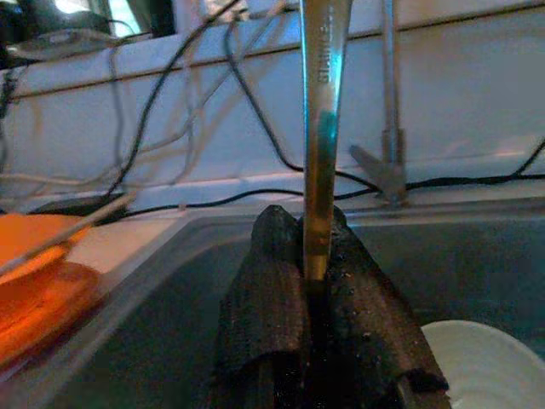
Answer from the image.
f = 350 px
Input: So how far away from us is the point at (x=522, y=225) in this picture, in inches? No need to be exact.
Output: 13 in
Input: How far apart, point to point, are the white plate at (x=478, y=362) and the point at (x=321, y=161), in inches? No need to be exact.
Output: 12 in
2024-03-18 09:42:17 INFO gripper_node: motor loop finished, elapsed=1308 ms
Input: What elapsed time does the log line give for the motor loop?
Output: The log line gives an elapsed time of 1308 ms.
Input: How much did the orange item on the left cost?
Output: Can't tell from the photo.
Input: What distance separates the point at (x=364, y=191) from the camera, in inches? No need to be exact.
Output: 17 in
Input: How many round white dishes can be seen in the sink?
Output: There is one round white dish in the sink.
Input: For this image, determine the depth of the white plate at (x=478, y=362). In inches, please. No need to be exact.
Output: 11 in
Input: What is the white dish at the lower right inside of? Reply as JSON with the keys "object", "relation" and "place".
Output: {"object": "white dish", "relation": "in", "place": "sink"}
